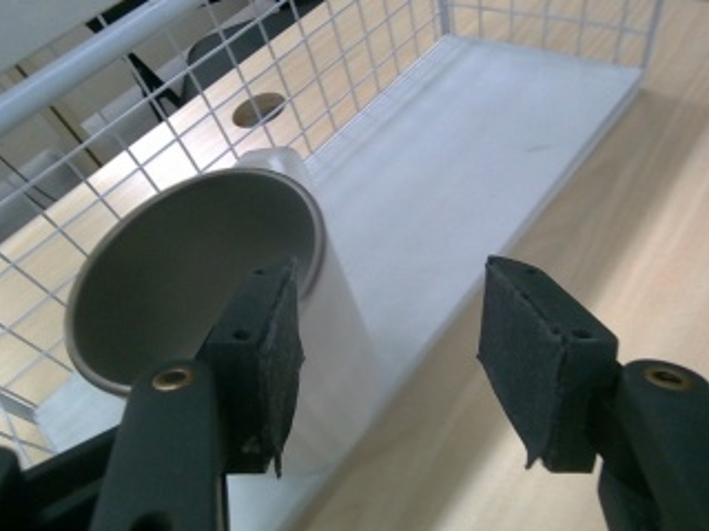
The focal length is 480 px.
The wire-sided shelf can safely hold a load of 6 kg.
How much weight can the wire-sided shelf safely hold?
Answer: The wire-sided shelf can safely hold 6 kg.
does the white cup at pixel 209,275 sit further than 31 cm away from the lens
Answer: no
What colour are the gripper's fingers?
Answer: Black or very dark grey
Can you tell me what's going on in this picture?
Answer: Two dark gripper fingers are reaching down near an open cup that stands on a pale shelf with wire mesh sides, with a light wood surface around it.
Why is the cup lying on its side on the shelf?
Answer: The cup isn't lying on its side; it is standing upright with its opening facing up.
